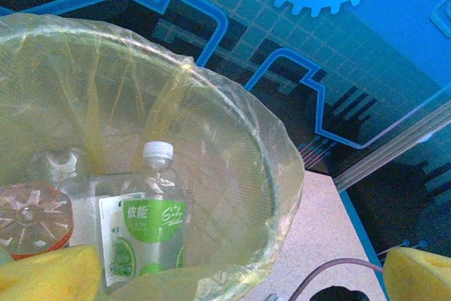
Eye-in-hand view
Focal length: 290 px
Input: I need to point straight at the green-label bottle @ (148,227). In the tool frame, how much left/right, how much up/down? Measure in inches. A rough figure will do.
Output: left by 3 in; down by 4 in
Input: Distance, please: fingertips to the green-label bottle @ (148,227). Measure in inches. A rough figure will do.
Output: about 8 in
